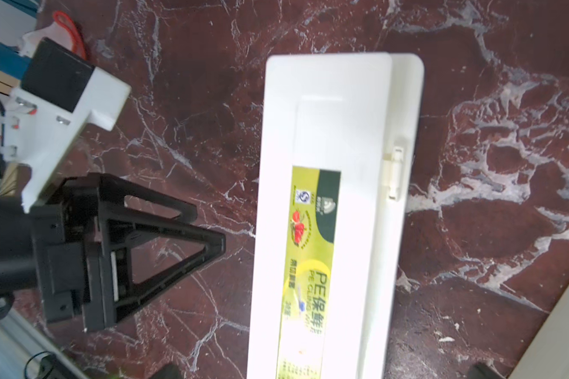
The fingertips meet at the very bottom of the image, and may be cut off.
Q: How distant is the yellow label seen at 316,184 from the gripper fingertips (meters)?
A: Roughly 0.11 meters.
